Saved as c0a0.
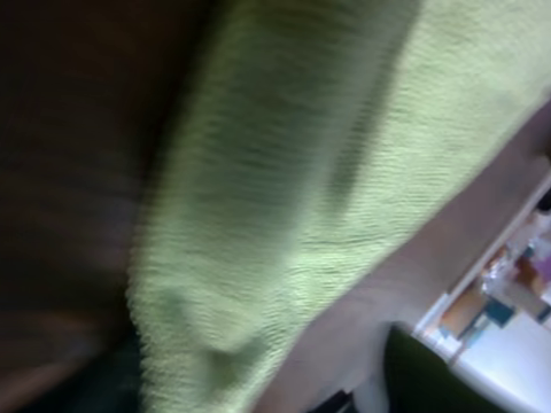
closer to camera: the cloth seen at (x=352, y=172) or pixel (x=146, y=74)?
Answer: pixel (x=146, y=74)
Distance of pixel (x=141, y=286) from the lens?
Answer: 8.3 centimetres
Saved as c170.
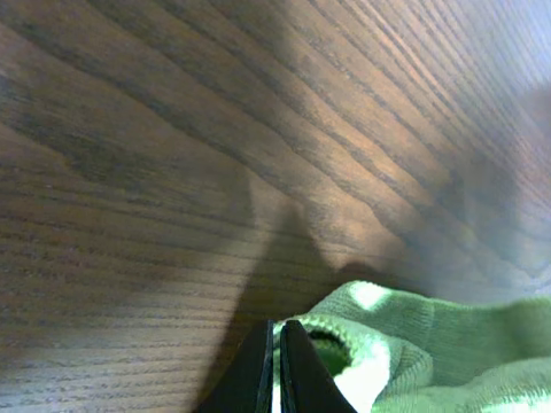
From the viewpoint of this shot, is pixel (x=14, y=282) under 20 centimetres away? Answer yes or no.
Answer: yes
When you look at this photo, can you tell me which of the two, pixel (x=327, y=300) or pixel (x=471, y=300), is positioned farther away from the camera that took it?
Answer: pixel (x=471, y=300)
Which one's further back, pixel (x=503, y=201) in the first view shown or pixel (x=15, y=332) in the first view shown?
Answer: pixel (x=503, y=201) in the first view shown
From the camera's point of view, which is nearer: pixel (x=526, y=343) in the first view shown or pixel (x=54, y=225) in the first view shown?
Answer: pixel (x=54, y=225) in the first view shown
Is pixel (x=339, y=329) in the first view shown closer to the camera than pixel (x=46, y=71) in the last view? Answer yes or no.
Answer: no
